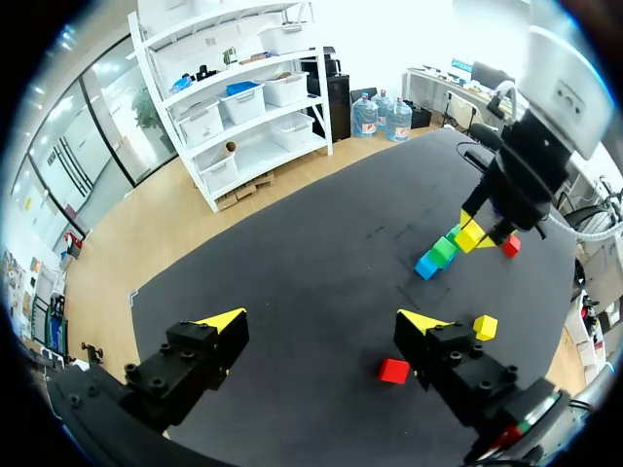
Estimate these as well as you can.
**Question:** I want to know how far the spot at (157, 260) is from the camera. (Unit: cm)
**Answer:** 123.0 cm

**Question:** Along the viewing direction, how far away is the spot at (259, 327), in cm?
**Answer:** 27.6 cm

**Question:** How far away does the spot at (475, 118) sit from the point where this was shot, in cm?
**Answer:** 121.5 cm

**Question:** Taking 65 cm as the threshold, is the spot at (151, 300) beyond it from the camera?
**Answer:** no

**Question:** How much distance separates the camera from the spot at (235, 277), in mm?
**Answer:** 326 mm

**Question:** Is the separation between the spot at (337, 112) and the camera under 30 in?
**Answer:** no

